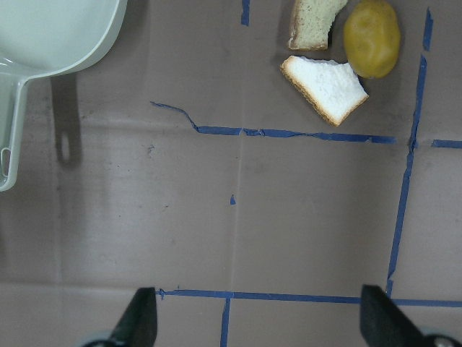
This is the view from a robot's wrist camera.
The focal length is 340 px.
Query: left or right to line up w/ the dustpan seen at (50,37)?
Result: Left.
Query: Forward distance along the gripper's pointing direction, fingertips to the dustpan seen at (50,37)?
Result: About 0.290 m.
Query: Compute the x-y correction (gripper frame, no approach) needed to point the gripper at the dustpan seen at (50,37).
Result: Left by 0.245 m, up by 0.200 m.
